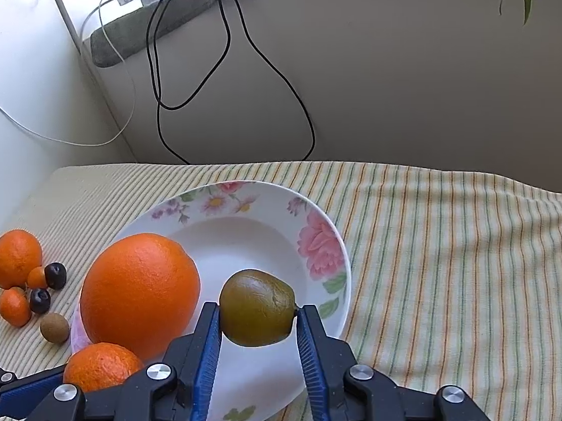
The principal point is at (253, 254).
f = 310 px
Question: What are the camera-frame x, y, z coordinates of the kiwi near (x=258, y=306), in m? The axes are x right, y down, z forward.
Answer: 0.001, 0.026, 0.111

